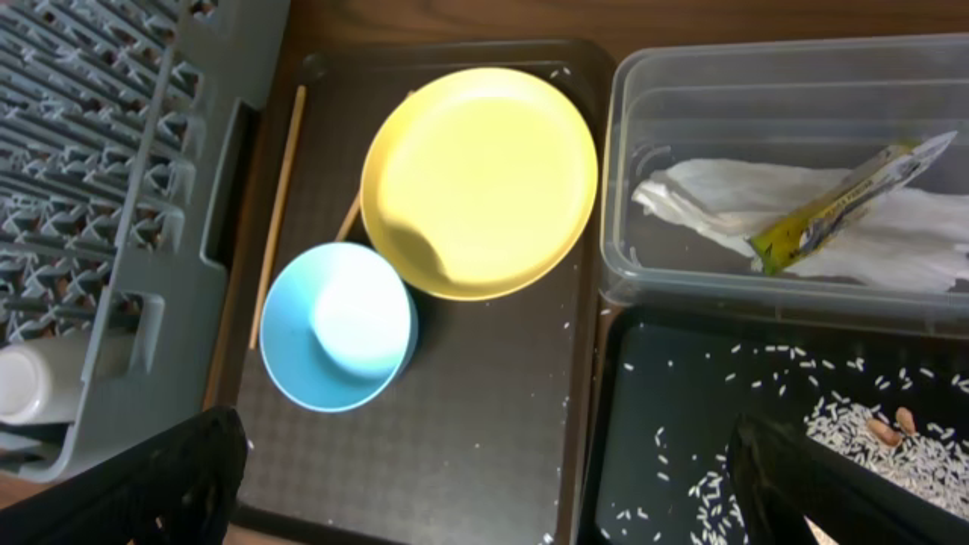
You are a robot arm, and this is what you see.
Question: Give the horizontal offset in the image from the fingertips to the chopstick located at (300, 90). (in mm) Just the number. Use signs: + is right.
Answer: -168

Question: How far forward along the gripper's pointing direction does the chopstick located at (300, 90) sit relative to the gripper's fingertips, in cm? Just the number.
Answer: 40.5

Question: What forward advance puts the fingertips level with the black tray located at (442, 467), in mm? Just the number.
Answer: 194

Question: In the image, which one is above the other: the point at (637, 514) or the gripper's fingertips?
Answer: The gripper's fingertips.

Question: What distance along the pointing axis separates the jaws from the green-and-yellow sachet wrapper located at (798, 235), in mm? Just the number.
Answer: 208

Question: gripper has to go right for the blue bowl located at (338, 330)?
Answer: No.

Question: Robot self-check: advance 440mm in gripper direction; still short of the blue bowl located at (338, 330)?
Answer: No.

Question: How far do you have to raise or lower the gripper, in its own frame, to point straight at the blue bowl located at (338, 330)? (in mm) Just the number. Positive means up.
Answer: -138

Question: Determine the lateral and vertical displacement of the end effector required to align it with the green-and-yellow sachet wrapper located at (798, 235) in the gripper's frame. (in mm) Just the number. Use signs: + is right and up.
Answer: (192, -33)

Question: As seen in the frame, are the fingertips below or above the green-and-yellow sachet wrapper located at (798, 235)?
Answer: Below.

